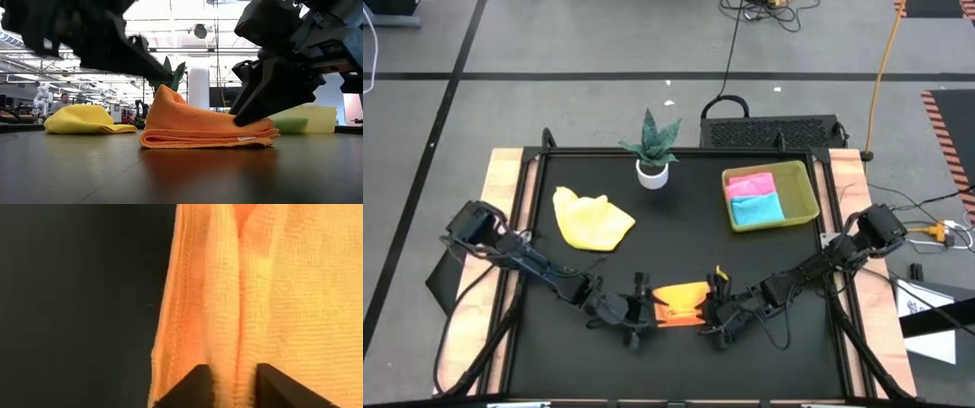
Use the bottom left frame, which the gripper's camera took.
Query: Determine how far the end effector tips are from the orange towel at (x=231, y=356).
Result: approximately 9 mm
